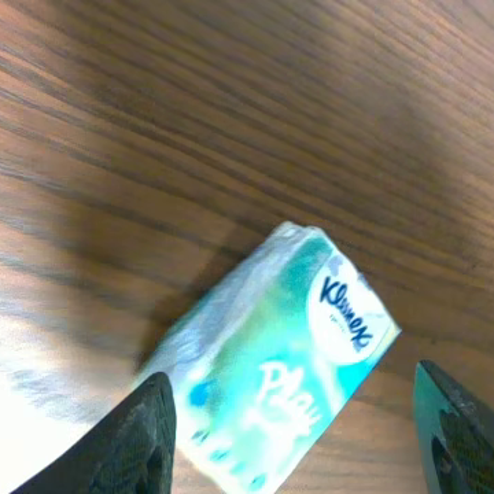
Q: What's the straight-line gap from fingertip to the tissue pack?
A: 0.03 m.
